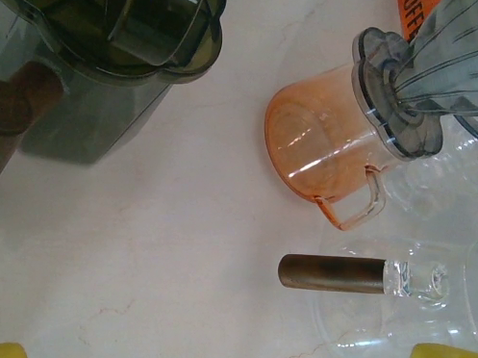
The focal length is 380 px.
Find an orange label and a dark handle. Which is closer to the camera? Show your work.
Orange label: pixel (415, 5), depth ≈ 46.1 cm
Dark handle: pixel (300, 270), depth ≈ 23.3 cm
Compare the depths: 23.3 < 46.1
Answer: dark handle
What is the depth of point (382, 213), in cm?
36.9
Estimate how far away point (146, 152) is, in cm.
24.3
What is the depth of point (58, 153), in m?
0.20
